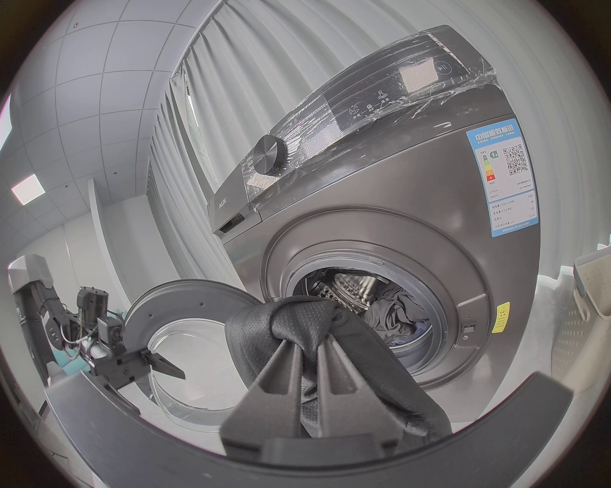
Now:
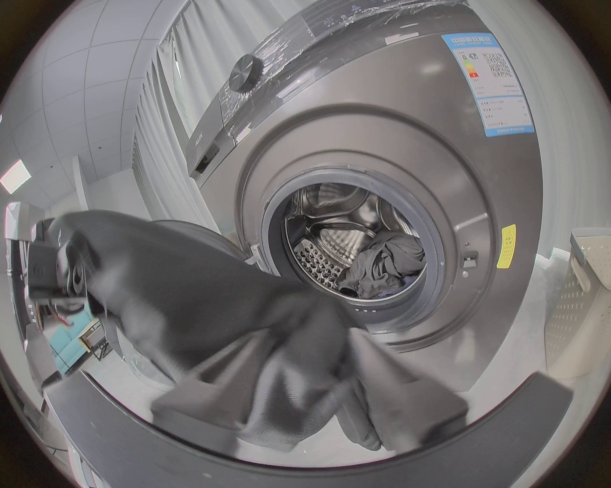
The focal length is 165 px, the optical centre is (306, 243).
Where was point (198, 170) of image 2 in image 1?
[222, 230]
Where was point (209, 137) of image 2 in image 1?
[234, 206]
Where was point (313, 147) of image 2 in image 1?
[334, 235]
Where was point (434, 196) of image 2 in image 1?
[440, 281]
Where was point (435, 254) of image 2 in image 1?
[440, 323]
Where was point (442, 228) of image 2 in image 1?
[446, 306]
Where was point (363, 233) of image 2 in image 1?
[376, 279]
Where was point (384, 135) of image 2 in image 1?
[399, 233]
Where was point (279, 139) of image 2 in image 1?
[303, 223]
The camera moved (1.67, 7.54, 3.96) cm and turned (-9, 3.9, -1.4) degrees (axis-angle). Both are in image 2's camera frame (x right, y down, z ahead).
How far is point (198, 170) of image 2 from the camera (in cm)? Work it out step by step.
In image 1: (222, 230)
Lens distortion: too large to triangulate
Depth by eye ≈ 32.7 cm
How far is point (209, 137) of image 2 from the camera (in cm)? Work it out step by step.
In image 1: (234, 206)
Lens distortion: too large to triangulate
Depth by eye ≈ 25.1 cm
